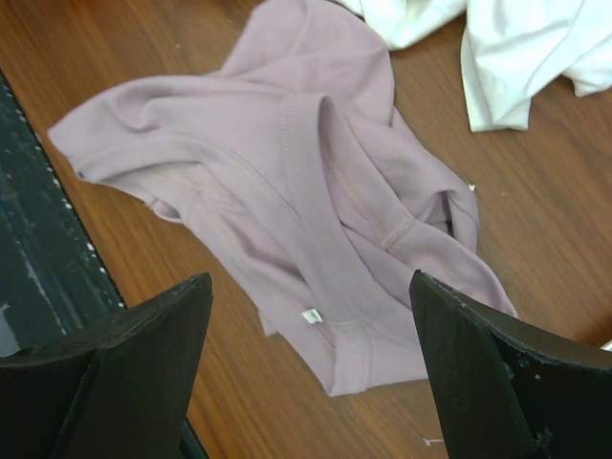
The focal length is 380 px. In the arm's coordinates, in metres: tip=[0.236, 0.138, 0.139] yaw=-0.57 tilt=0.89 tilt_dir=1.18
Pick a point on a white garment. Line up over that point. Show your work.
White garment: at (521, 43)
Going straight down, the gripper lands at: (340, 263)
Gap right in the image ~ 0.104 m
Gap up in the image ~ 0.130 m
Image right, in the arm's axes = (cos(yaw), sin(yaw)) = (cos(-0.57), sin(-0.57)) = (0.842, -0.540)
Image up, in the arm's axes = (-sin(yaw), cos(yaw)) = (0.540, 0.842)
Move = gap right * image right + gap up * image up = 0.104 * (0.842, -0.540) + 0.130 * (0.540, 0.842) = (0.158, 0.053) m
Goal = tip + move = (0.236, 0.138) + (0.158, 0.053) = (0.394, 0.191) m
Length of the move = sqrt(0.158**2 + 0.053**2) = 0.167 m
Lined up before moving (within 0.02 m)? 0.167 >= 0.02, so no
